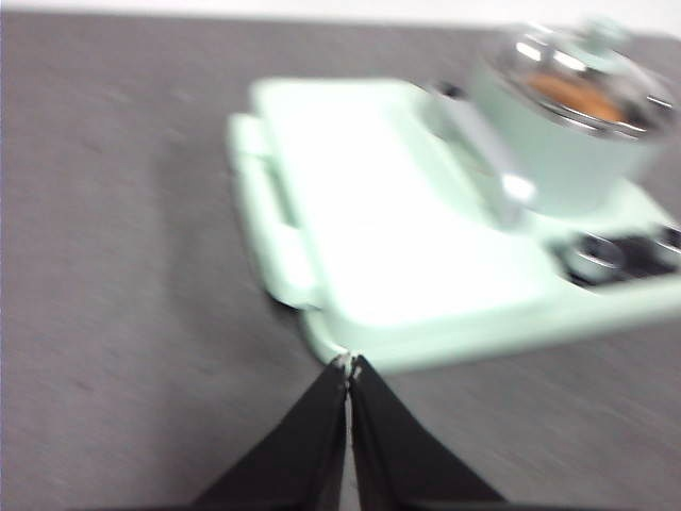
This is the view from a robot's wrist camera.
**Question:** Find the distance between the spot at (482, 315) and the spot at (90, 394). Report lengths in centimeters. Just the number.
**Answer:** 25.0

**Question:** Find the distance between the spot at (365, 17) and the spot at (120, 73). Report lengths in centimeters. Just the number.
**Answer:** 38.2

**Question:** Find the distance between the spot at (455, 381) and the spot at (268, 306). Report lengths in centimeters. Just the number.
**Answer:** 15.0

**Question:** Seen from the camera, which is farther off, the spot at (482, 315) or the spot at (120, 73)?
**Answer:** spot at (120, 73)

